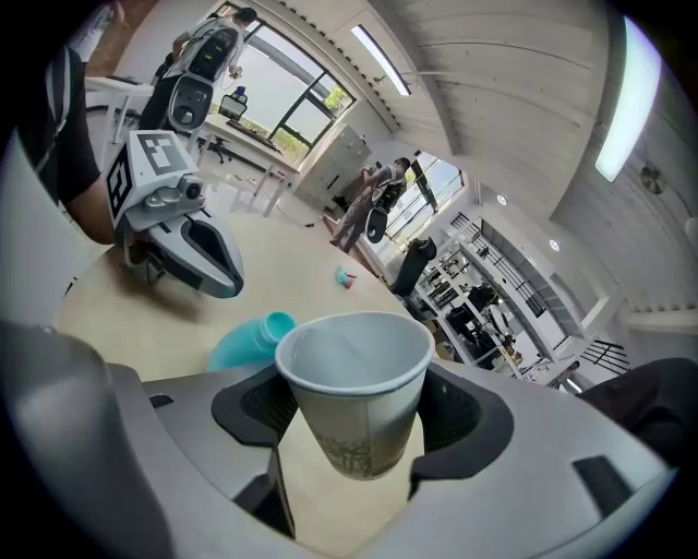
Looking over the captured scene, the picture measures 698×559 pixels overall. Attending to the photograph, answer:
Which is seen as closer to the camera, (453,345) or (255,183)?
(453,345)

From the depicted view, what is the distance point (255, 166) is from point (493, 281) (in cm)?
475.8

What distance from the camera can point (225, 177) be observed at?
187.9cm

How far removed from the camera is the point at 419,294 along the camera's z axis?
1.93 metres

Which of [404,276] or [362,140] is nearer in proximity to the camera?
[404,276]

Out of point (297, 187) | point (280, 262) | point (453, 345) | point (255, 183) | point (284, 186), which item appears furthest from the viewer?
point (297, 187)

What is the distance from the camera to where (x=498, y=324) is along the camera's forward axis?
4.717 ft

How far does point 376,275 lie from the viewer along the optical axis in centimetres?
279.1

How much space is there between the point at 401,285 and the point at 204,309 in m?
1.52

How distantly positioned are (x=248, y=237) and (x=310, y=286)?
0.587 ft

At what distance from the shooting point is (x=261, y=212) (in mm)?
2004

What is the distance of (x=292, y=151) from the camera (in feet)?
10.31

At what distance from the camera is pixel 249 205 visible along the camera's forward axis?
75.19 inches

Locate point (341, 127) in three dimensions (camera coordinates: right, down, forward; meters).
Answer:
(-0.269, -3.054, 2.637)

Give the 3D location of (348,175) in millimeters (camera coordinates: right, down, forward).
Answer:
(-157, -2407, 3486)

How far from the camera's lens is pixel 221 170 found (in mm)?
1912

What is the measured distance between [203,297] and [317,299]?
221mm
